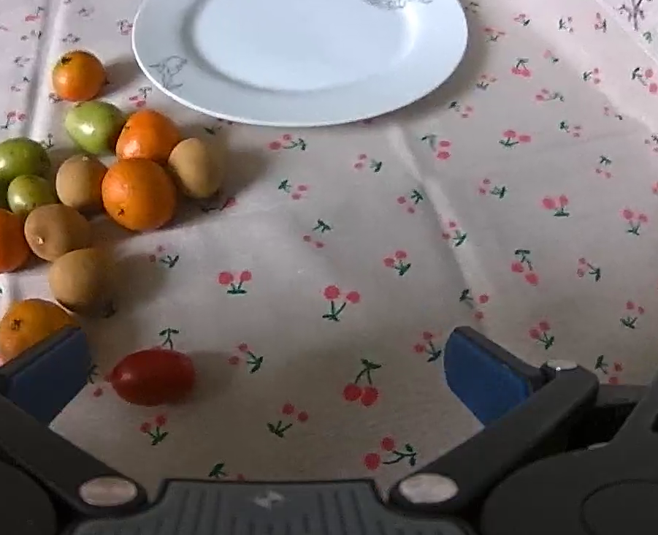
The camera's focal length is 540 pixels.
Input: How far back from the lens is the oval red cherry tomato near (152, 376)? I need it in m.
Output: 0.185 meters
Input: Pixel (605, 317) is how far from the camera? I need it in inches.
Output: 8.4 inches
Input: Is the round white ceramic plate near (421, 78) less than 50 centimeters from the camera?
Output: Yes
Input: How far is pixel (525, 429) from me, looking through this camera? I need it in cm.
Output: 7.3 centimeters
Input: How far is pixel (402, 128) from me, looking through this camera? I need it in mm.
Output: 271 millimeters
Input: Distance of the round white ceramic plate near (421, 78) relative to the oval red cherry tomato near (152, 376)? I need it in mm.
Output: 203 millimeters
